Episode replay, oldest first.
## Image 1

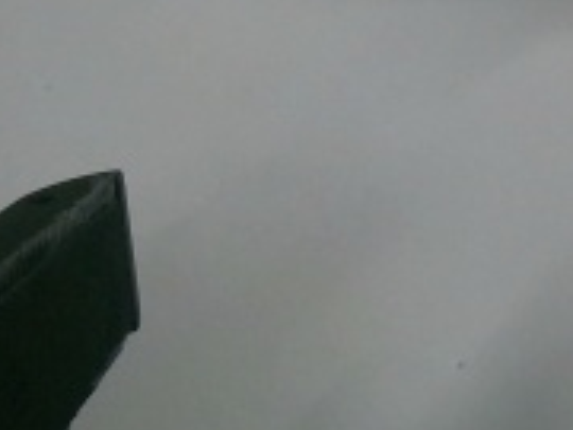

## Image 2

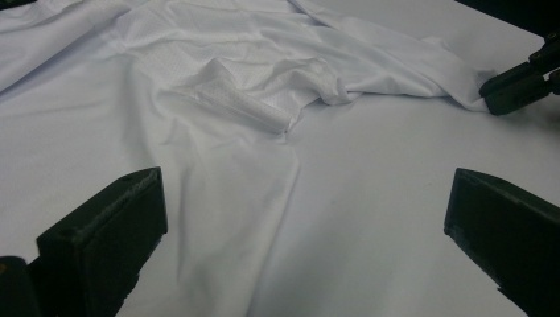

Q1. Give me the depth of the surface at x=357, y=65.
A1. ~26.7 cm

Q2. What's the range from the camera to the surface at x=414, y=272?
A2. ~14.9 cm

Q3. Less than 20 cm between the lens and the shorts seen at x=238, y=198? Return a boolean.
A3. true

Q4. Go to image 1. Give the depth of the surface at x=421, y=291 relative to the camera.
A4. ~15.8 cm

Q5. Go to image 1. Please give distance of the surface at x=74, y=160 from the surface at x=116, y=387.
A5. ~5.9 cm

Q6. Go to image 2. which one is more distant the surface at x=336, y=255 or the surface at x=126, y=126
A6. the surface at x=126, y=126

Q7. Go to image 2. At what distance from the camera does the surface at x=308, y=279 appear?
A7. ~13.6 cm

